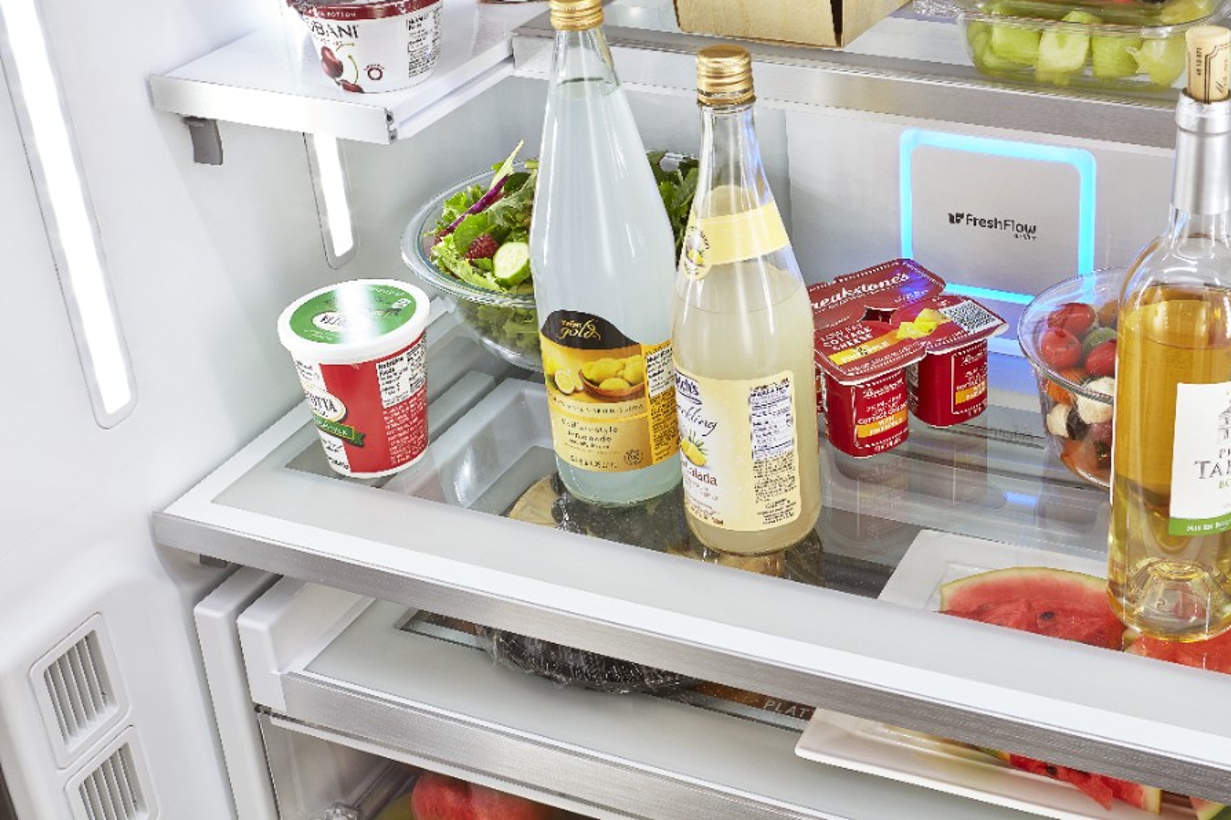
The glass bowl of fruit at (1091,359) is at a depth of 1.44 m.
